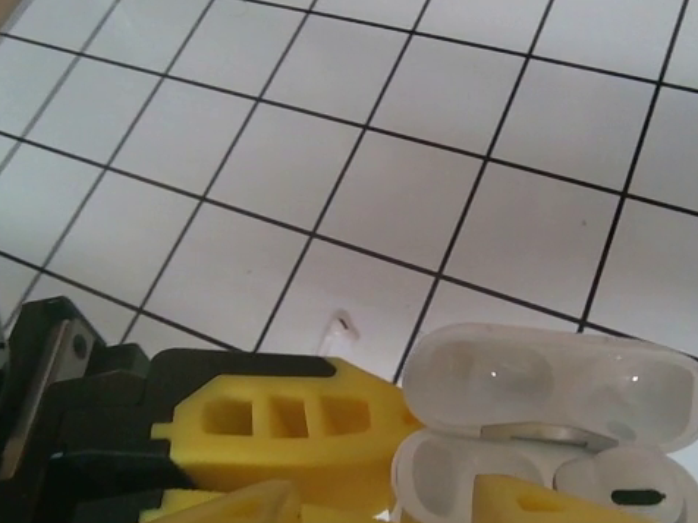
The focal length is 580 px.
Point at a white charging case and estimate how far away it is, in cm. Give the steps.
Position in the image: (512, 400)
Opposite edges: (426, 427), (694, 440)
Apparent size = sqrt((694 - 426)^2 + (440 - 427)^2) = 268 px
Real size ≈ 5.2 cm
Depth = focal length * real size / apparent size = 580 * 5.2 / 268 = 11.3 cm
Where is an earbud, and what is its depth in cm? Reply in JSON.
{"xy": [629, 478], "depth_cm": 10.4}
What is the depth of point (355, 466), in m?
0.117
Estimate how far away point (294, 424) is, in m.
0.124
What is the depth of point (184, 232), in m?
0.451
